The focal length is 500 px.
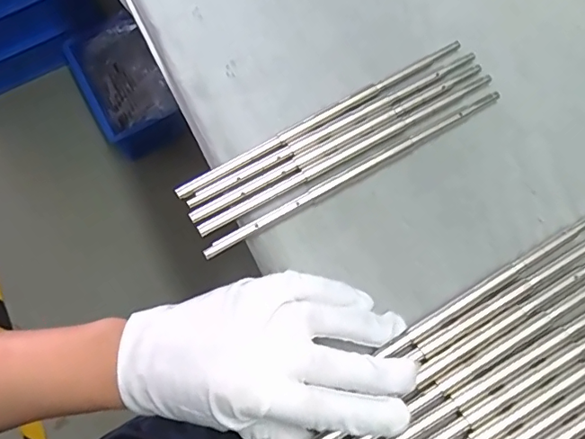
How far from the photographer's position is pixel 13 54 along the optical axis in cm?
114.5

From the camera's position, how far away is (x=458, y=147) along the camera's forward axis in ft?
1.04

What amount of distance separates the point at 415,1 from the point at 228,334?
26.8 cm

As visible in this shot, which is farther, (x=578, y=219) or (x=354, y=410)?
(x=578, y=219)

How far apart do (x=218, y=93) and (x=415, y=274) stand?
17.6cm

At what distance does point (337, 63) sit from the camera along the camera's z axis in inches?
13.19

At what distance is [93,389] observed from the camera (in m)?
0.28

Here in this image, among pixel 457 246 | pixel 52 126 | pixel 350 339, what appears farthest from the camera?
pixel 52 126

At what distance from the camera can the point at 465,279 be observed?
0.950 feet

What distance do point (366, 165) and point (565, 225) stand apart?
124 mm

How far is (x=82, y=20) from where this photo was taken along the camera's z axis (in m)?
1.13

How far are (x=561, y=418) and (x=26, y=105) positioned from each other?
132.3cm

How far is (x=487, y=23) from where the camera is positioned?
352 mm

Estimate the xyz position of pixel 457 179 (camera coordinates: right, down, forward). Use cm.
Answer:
(10.3, -2.5, 31.2)

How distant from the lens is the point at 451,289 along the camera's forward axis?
0.29m

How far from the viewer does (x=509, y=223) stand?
0.30 metres

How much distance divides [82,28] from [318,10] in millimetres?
978

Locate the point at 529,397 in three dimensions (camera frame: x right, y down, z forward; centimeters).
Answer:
(12.4, 9.3, 26.1)

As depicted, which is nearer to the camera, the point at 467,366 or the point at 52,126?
the point at 467,366

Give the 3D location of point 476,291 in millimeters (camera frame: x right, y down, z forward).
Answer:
(104, 40, 281)

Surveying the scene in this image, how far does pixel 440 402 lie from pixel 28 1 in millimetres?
1141

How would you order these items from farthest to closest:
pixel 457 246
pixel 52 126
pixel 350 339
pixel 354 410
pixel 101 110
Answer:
1. pixel 52 126
2. pixel 101 110
3. pixel 457 246
4. pixel 350 339
5. pixel 354 410
